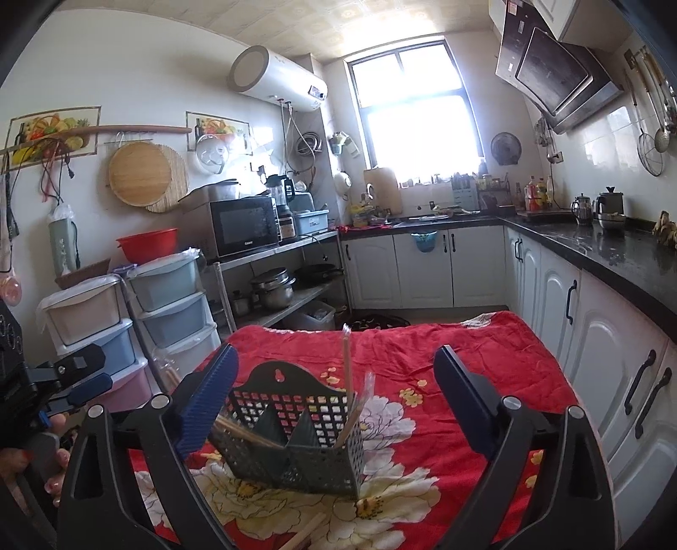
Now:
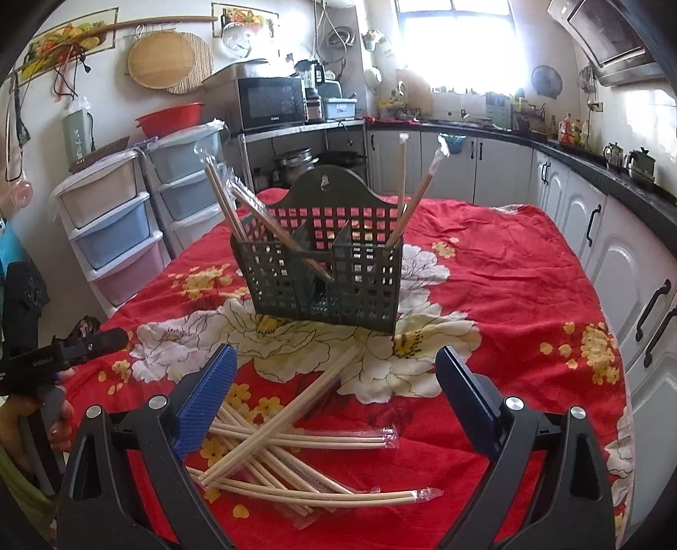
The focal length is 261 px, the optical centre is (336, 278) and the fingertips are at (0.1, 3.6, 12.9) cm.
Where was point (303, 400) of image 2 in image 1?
out of view
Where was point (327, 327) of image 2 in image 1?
[297, 495]
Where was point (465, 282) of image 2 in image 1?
[430, 435]
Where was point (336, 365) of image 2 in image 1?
[306, 527]
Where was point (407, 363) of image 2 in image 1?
[369, 524]
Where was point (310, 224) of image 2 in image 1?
[272, 407]
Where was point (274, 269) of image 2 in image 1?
[243, 451]
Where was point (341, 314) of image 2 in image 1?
[308, 485]
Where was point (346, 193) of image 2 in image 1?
[300, 384]
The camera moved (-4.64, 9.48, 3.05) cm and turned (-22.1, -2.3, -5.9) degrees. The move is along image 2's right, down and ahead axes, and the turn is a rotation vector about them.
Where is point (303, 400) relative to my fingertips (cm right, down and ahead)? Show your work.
Same point in image 1: out of view, so can't triangulate
Depth by eye ≈ 20.3 cm
Right of the camera ≈ -2.8 cm
Down from the camera ≈ 10.3 cm
Offset = (right, down, depth) - fingertips = (-2.8, 10.3, 20.3) - (0.1, 3.6, 12.9) = (-2.9, 6.7, 7.4) cm
Would the fingertips close on that exact spot? no
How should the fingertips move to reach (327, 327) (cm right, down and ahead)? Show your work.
Same point in image 1: (297, 495)
Lens distortion: too large to triangulate
Depth by eye ≈ 27.2 cm
Right of the camera = (x - centre x) · depth / focal length = (327 - 336) · 27.2 / 261 = -0.9 cm
Down from the camera = (y - centre y) · depth / focal length = (327 - 278) · 27.2 / 261 = 5.1 cm
Offset = (right, down, depth) - fingertips = (-0.9, 5.1, 27.2) - (0.1, 3.6, 12.9) = (-1.0, 1.5, 14.3) cm
Would the fingertips close on that exact spot? no
